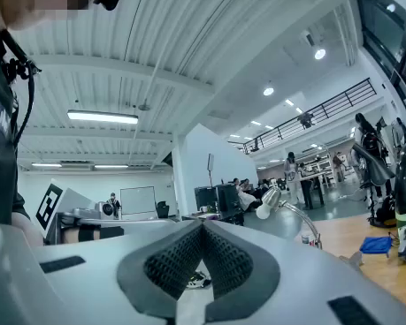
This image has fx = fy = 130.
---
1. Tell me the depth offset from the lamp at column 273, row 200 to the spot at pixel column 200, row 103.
6.2 feet.
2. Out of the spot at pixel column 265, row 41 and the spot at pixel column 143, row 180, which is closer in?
The spot at pixel column 265, row 41.
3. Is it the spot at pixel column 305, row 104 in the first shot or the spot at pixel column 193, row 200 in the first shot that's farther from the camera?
The spot at pixel column 305, row 104 in the first shot.
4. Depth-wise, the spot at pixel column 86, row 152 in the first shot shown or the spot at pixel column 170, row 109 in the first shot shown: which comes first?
The spot at pixel column 170, row 109 in the first shot shown.
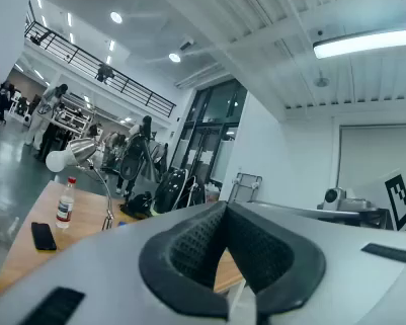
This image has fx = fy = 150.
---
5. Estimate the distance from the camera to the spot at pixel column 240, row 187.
10.9 feet.
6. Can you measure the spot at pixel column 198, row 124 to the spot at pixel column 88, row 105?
13.1 feet.
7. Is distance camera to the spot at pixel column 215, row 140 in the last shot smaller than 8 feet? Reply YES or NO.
NO.
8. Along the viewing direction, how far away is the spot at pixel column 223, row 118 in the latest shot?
15.0 feet.
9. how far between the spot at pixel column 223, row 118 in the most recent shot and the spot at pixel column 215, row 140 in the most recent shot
2.4 feet.
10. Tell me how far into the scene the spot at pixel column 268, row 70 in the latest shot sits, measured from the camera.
6.2 feet.
